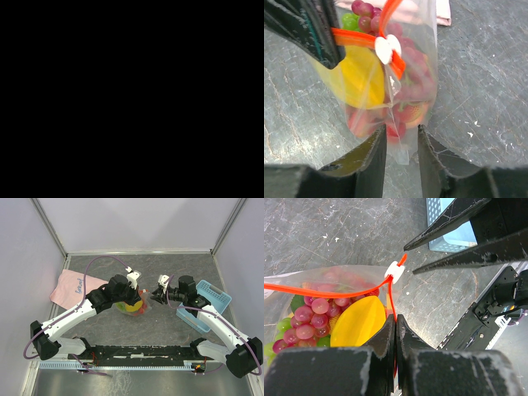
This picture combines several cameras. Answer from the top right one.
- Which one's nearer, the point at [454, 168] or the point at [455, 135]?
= point at [454, 168]
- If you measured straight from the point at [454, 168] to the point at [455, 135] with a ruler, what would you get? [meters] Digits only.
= 0.300
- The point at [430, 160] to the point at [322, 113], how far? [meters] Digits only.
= 0.316
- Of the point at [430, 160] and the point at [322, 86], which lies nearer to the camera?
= point at [430, 160]
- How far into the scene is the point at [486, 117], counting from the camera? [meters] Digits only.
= 0.370
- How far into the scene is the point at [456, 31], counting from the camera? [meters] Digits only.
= 0.442
